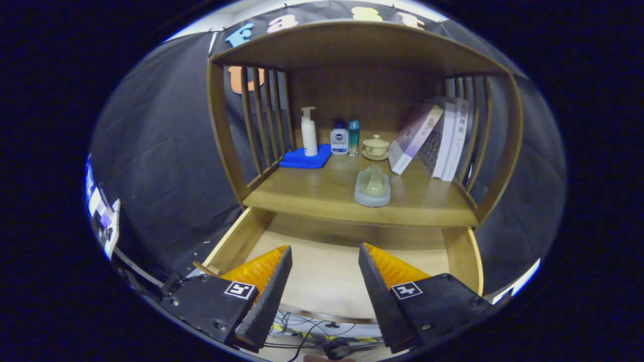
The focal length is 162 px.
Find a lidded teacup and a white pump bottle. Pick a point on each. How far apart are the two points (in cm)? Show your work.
Lidded teacup: pixel (375, 147), depth ≈ 46.7 cm
White pump bottle: pixel (307, 132), depth ≈ 49.0 cm
Gap in the image plane ≈ 21.7 cm
Depth gap = 49.0 − 46.7 = 2.3 cm
Distance = √(gap in the image plane² + depth gap²) = √(21.7² + 2.3²) = 21.8 cm
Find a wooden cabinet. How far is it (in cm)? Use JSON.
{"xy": [221, 131], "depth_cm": 25.0}
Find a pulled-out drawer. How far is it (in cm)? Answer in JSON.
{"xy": [332, 266], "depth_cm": 31.5}
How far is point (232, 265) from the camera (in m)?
0.27
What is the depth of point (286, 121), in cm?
52.8
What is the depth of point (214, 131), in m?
0.24
